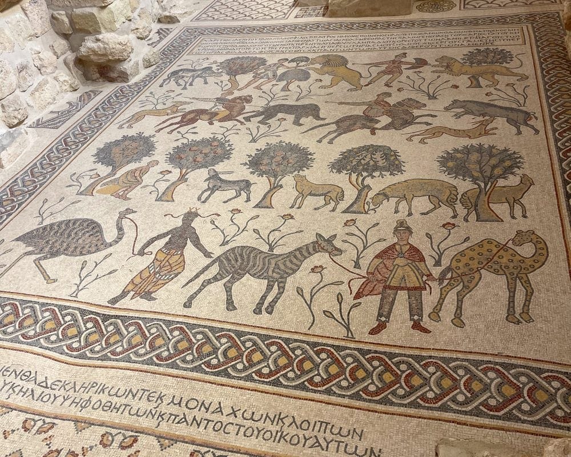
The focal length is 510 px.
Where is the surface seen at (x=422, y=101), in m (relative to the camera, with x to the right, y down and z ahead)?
(0.85, -0.78, 3.19)

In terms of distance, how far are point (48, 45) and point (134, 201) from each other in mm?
1882

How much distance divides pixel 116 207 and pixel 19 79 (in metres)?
1.50

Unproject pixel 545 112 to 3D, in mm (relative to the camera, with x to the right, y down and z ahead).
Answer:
(1463, -655, 2896)

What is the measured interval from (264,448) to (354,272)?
787 millimetres

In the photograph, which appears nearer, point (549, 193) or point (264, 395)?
point (264, 395)

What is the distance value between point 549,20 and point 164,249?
3579 millimetres

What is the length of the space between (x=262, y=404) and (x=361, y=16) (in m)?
3.93

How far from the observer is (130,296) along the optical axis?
2.05 metres

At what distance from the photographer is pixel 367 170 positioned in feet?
8.63

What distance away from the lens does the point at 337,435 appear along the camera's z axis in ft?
4.91

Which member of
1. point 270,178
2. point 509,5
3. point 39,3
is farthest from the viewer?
point 509,5

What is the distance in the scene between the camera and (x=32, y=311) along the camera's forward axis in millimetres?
2029

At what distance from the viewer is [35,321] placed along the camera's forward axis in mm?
1981

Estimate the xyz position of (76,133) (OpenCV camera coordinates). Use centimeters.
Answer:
(-134, -60, 329)

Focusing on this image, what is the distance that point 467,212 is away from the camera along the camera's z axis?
226 cm

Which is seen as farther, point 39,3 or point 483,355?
point 39,3

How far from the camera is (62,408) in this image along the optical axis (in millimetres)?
1654

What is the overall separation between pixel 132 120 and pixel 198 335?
1.99m

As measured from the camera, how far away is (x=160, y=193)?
264 cm

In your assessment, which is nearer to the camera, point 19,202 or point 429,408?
point 429,408

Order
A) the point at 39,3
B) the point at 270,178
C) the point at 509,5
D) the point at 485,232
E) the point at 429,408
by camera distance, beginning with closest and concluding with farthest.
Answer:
the point at 429,408 < the point at 485,232 < the point at 270,178 < the point at 39,3 < the point at 509,5

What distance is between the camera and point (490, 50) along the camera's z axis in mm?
3688
